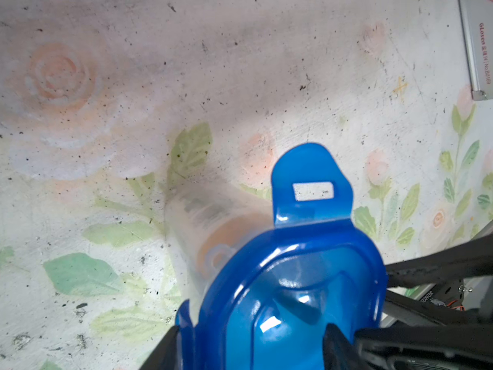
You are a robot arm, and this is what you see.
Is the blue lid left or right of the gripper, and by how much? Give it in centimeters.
1.8 centimeters right
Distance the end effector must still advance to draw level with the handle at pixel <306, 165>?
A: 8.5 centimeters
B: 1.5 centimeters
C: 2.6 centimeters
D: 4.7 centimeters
C
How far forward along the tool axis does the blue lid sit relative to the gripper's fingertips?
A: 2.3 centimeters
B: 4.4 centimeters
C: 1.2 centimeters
C
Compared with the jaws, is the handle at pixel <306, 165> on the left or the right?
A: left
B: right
B
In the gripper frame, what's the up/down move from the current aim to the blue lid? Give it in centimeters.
1.8 centimeters up
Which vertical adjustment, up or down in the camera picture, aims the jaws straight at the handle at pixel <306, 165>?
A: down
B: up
B
